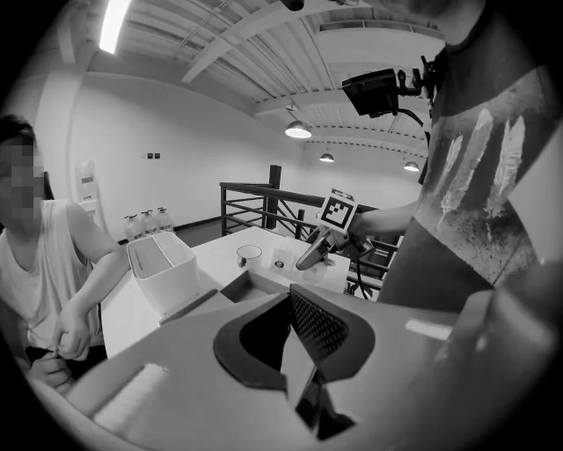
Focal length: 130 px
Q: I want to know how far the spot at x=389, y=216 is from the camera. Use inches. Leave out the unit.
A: 11.0
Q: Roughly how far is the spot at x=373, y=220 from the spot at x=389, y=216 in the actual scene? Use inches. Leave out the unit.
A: 2.0
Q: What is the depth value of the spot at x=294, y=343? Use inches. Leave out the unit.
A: 8.7
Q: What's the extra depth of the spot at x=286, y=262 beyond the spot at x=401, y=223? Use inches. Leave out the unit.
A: 9.0
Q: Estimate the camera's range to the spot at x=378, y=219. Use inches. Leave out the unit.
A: 11.0
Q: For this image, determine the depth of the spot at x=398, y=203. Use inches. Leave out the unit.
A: 148.8
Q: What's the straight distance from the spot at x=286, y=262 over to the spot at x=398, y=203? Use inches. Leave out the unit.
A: 207.6
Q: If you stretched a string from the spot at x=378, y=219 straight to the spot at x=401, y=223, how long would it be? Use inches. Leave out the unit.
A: 2.6
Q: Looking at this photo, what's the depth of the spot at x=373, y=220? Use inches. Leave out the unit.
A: 11.0
